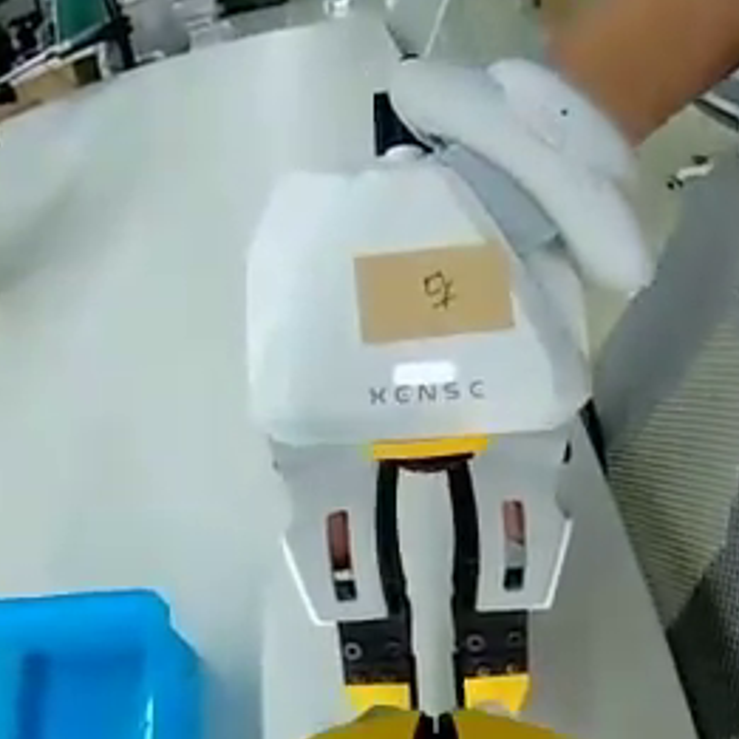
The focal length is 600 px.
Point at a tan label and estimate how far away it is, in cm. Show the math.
Position in the image: (414, 295)
Endpoints: (357, 301), (509, 284)
Size in pixels = sqrt((509 - 357)^2 + (301 - 284)^2) = 153 px
Actual size: about 3.0 cm
Distance = focal length * actual size / size in pixels = 600 * 3.0 / 153 = 11.8 cm
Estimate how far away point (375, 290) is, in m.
0.116
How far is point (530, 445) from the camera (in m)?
0.171
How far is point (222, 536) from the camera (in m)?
0.292
